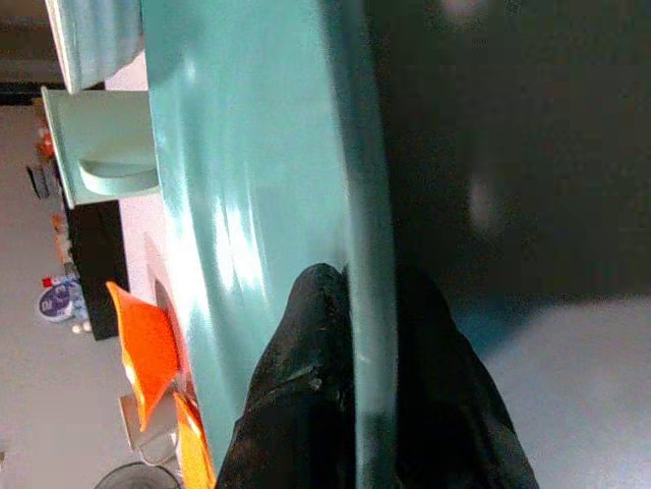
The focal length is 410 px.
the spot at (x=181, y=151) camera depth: 19.3 centimeters
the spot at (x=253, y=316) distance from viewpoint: 17.0 centimeters
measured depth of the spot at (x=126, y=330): 45.0 centimeters
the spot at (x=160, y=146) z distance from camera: 20.0 centimeters
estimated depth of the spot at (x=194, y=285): 20.7 centimeters
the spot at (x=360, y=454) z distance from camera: 6.1 centimeters
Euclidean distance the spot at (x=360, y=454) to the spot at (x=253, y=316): 11.5 centimeters
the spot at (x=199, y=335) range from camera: 20.4 centimeters
